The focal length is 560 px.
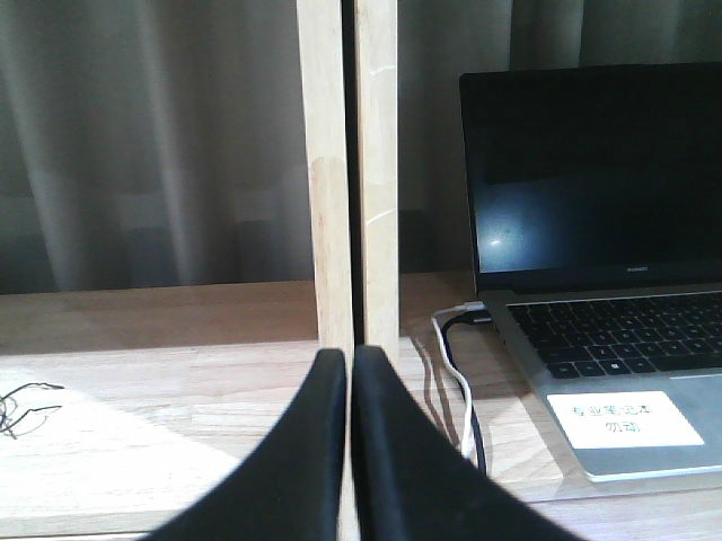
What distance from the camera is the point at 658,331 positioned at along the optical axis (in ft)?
1.515

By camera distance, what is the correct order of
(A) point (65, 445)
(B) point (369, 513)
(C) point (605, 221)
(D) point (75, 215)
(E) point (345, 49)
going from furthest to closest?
(D) point (75, 215), (C) point (605, 221), (A) point (65, 445), (E) point (345, 49), (B) point (369, 513)

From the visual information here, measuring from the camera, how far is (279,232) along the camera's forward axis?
664 millimetres

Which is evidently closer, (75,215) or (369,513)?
(369,513)

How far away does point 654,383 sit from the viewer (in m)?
0.398

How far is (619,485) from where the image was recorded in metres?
0.334

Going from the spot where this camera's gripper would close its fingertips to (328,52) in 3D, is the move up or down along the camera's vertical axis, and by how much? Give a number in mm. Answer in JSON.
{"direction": "up", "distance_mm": 108}

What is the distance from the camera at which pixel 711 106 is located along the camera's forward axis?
55.8cm

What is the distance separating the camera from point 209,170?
63.7cm

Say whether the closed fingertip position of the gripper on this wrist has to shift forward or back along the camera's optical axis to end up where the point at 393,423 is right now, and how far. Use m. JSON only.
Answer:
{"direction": "back", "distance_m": 0.035}

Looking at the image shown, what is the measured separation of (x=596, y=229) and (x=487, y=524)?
535 mm

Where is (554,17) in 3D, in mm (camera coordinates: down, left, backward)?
(-241, -217, -588)

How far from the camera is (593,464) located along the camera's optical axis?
0.335 metres

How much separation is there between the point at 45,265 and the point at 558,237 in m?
0.584

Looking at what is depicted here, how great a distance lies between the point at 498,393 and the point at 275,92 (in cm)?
38.9

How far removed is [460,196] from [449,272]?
9.6cm

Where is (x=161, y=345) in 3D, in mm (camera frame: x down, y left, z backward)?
(86, 160, -479)

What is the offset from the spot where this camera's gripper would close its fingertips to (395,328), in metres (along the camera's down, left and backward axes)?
(0.010, -0.023, -0.149)

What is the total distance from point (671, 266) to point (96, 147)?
61.3 centimetres

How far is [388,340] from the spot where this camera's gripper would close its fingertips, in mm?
157

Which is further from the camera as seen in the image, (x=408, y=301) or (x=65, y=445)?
(x=408, y=301)

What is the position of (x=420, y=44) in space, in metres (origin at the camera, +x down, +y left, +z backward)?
(-0.215, -0.077, -0.595)

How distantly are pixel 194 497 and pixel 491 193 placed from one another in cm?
37.4

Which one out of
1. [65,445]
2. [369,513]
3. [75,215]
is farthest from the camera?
[75,215]

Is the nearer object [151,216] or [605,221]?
[605,221]

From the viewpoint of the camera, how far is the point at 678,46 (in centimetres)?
60.3

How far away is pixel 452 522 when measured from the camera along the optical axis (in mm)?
61
